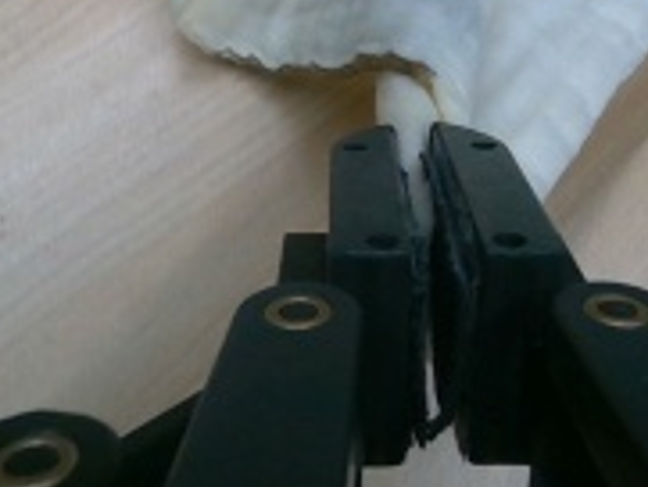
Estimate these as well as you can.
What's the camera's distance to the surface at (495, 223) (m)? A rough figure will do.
It's roughly 0.09 meters from the lens.
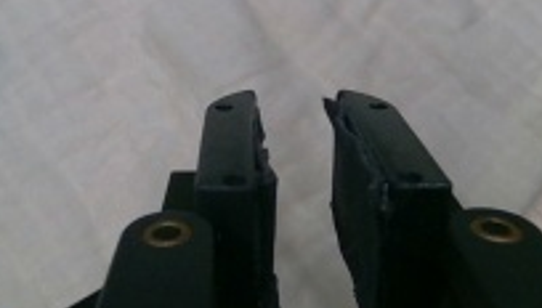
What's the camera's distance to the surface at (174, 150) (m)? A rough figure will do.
It's roughly 0.14 meters from the lens.
